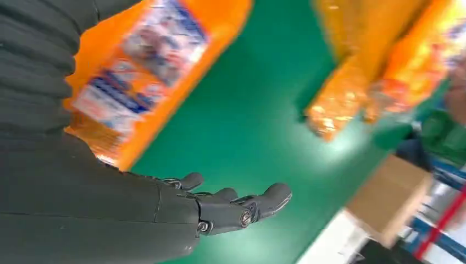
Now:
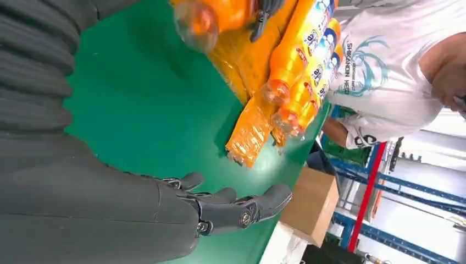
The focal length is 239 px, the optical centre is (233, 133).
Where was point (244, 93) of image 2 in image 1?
[340, 47]
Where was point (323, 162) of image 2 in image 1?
[418, 153]
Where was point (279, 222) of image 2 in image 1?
[345, 211]
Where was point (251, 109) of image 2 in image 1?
[347, 71]
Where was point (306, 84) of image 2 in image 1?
[433, 46]
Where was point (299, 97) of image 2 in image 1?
[417, 63]
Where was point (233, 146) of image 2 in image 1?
[314, 112]
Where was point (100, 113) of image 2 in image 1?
hidden
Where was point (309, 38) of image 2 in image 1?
out of view
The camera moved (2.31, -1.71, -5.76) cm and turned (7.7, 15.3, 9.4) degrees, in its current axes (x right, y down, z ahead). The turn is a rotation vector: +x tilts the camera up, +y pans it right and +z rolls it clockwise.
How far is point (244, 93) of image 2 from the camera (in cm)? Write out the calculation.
Same point in image 1: (340, 47)
Lens distortion: small
Corrected for the turn = (340, 47) rotated by (-7.7, -15.3, -9.4) degrees = (257, 77)
Shift in y = 77 - 93 = -16 px
Pixels from centre = 77 - 133 = -56 px
Depth = (focal length * move down - pixels from centre * move ahead) / shift = (239 * (-1.71) - (-56) * (-5.76)) / (-16) = (-408.69 - 322.56) / (-16) = -731.25 / (-16) = 45.7 cm
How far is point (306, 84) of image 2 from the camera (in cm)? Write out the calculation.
Same point in image 1: (433, 46)
Lens distortion: small
Corrected for the turn = (433, 46) rotated by (-7.7, -15.3, -9.4) degrees = (327, 70)
Shift in x = 327 - 306 = 21 px
Pixels from centre = 327 - 233 = 94 px
Depth = (focal length * move right - pixels from centre * move ahead) / shift = (239 * 2.31 - 94 * (-5.76)) / 21 = (552.09 - (-541.44)) / 21 = 1093.53 / 21 = 52.1 cm
